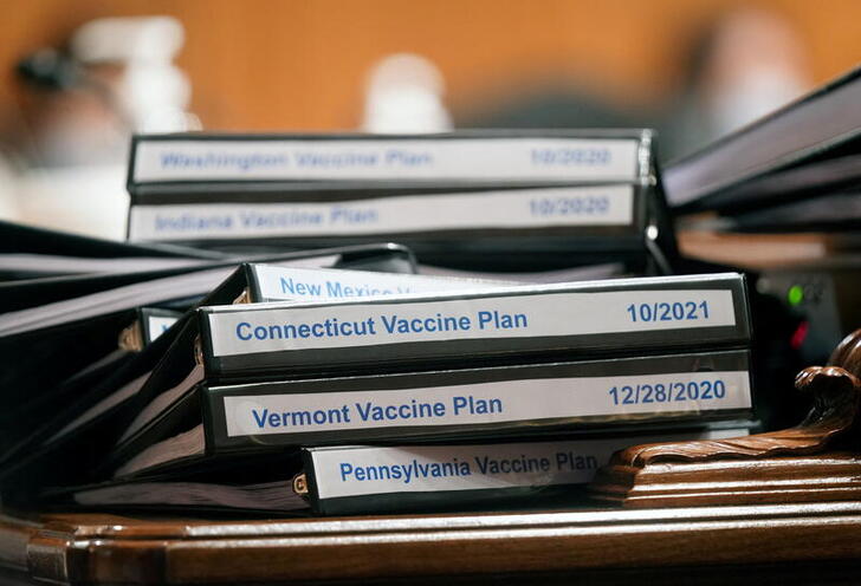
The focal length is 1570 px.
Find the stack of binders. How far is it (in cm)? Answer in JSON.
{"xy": [412, 196], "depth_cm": 102.6}
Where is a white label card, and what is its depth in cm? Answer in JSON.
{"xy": [486, 403], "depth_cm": 78.6}
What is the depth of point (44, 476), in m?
0.92
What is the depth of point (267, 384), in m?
0.77
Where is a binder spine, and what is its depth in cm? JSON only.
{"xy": [479, 326], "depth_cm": 78.2}
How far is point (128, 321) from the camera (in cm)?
90.7
